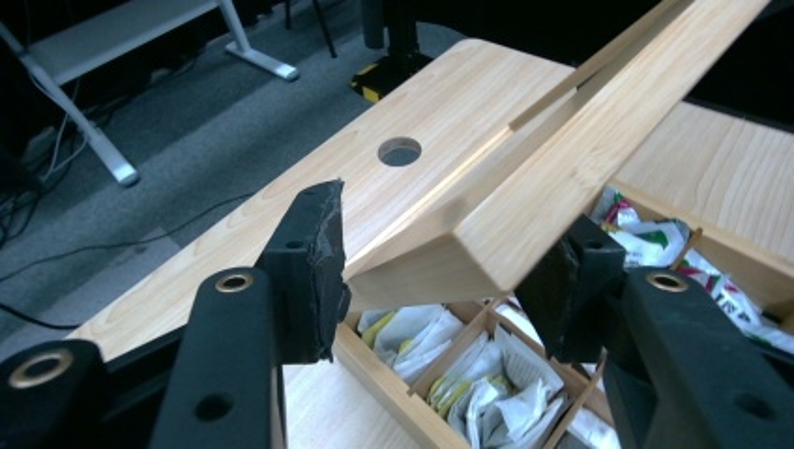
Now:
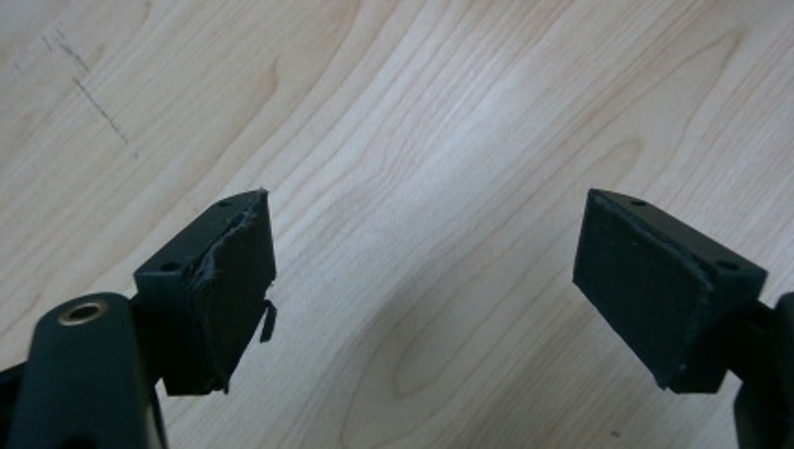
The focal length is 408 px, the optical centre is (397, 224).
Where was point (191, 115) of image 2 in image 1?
out of view
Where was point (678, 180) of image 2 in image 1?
out of view
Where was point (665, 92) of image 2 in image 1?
out of view
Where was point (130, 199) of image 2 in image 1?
out of view
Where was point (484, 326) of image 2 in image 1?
out of view
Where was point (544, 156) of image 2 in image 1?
out of view
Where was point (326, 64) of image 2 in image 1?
out of view
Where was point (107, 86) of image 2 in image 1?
out of view
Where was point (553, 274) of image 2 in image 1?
out of view
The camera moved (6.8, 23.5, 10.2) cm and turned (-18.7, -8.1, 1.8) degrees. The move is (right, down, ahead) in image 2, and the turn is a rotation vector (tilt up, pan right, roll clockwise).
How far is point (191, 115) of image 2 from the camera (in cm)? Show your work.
In image 1: out of view, so can't triangulate
Depth by eye ~ 17.4 cm
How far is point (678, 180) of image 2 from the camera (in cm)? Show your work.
In image 1: out of view, so can't triangulate
Depth by eye ~ 11.7 cm
